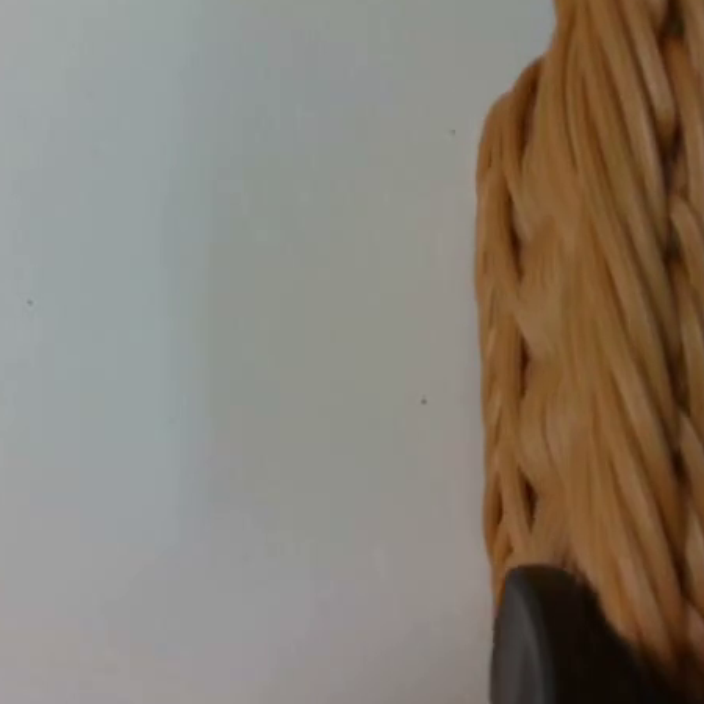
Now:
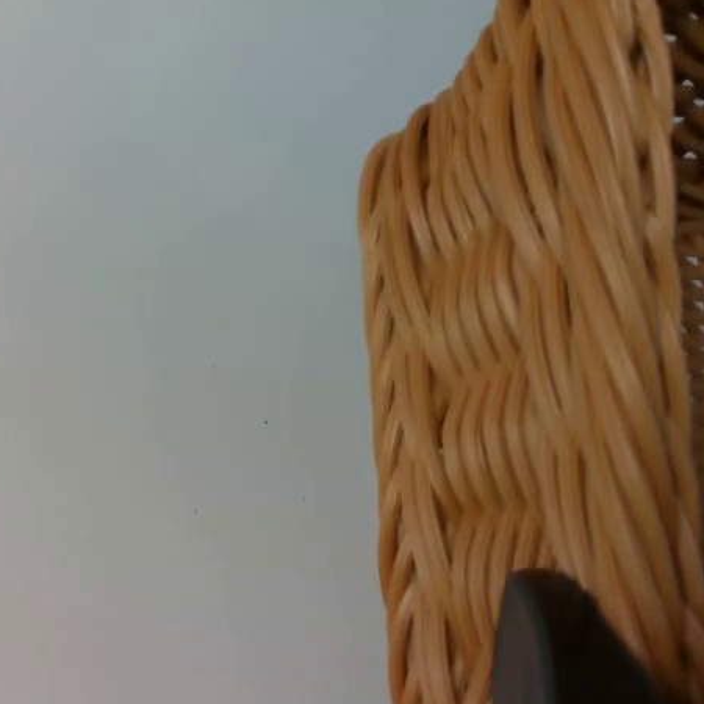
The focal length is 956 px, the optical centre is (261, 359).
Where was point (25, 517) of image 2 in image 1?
[98, 434]
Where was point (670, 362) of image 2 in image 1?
moved
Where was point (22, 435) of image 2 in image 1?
[80, 285]
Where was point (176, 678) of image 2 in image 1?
[397, 697]
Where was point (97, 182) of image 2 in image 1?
out of view
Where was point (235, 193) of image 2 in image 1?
out of view
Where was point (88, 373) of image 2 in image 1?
[193, 157]
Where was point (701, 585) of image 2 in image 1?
on the gripper
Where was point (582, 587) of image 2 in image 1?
on the gripper
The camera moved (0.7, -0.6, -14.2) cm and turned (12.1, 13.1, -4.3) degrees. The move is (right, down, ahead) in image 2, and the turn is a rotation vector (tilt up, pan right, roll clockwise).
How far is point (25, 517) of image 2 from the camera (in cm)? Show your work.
Match in image 1: (98, 434)
Lens distortion: small
Corrected for the turn = (98, 434) rotated by (-12.1, -13.1, 4.3) degrees = (-167, 635)
Disparity in x = -167 - 25 = -192 px
Pixels from centre = -167 - 261 = -428 px
Depth = (focal length * move right - pixels from centre * move ahead) / disparity = (956 * 0.7 - (-428) * (-14.2)) / (-192) = (669.2 - 6077.6) / (-192) = -5408.4 / (-192) = 28.2 cm
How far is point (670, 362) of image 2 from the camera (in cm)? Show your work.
Match in image 1: it moved, so can't triangulate
Depth: about 11.3 cm
